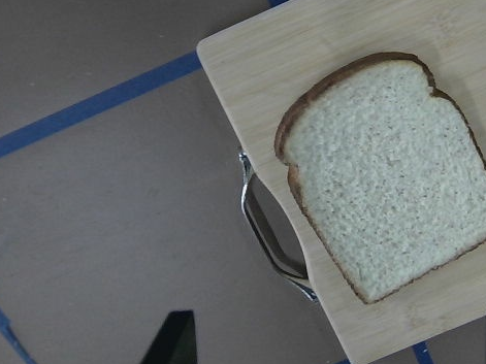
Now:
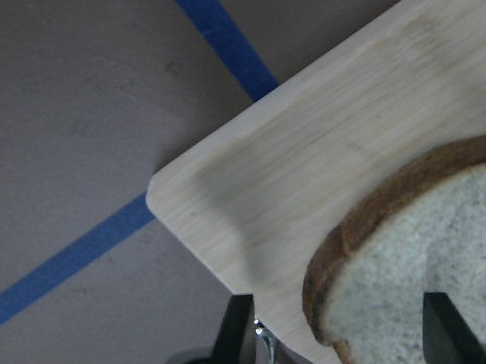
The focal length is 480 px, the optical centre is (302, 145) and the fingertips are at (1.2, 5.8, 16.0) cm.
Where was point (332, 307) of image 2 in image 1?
[293, 138]
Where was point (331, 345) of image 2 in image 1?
[287, 164]
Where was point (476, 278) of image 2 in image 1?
[383, 141]
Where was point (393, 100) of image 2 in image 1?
[352, 17]
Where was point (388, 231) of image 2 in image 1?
[335, 93]
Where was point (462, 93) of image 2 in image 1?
[393, 23]
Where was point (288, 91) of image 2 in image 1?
[293, 1]
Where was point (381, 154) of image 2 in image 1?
[340, 50]
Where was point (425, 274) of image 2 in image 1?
[352, 130]
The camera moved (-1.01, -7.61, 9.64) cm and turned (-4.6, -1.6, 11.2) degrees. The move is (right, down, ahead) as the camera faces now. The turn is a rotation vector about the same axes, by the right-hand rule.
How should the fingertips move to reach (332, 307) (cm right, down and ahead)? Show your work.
In image 1: (293, 138)
Lens distortion: small
Without the rotation = (293, 138) rotated by (4.6, 1.6, -11.2) degrees = (301, 100)
Shift in y = 100 − 307 = -207 px
Pixels from centre = 100 − 145 = -45 px
Depth = (focal length × move down − pixels from centre × move ahead) ÷ shift = (480 × (-7.61) − (-45) × 9.64) ÷ (-207) = (-3652.8 − (-433.8)) ÷ (-207) = -3219 ÷ (-207) = 15.6 cm
Right of the camera = (x − centre x) × depth ÷ focal length = (332 − 302) × 15.6 ÷ 480 = 1.0 cm
Down from the camera = (y − centre y) × depth ÷ focal length = (307 − 145) × 15.6 ÷ 480 = 5.3 cm
From the fingertips = (right, down, depth) − fingertips = (1.0, 5.3, 15.6) − (1.2, 5.8, 16.0) = (-0.2, -0.5, -0.4) cm
Would the fingertips close on that exact spot? yes
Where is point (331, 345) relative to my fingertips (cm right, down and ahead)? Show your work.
In image 1: (287, 164)
Lens distortion: small
Without the rotation = (287, 164) rotated by (4.6, 1.6, -11.2) degrees = (301, 127)
Shift in y = 127 − 345 = -218 px
Pixels from centre = 127 − 145 = -18 px
Depth = (focal length × move down − pixels from centre × move ahead) ÷ shift = (480 × (-7.61) − (-18) × 9.64) ÷ (-218) = (-3652.8 − (-173.52)) ÷ (-218) = -3479.28 ÷ (-218) = 16.0 cm
Right of the camera = (x − centre x) × depth ÷ focal length = (331 − 302) × 16.0 ÷ 480 = 1.0 cm
Down from the camera = (y − centre y) × depth ÷ focal length = (345 − 145) × 16.0 ÷ 480 = 6.7 cm
From the fingertips = (right, down, depth) − fingertips = (1.0, 6.7, 16.0) − (1.2, 5.8, 16.0) = (-0.2, 0.9, 0.0) cm
Would the fingertips close on that exact spot? yes
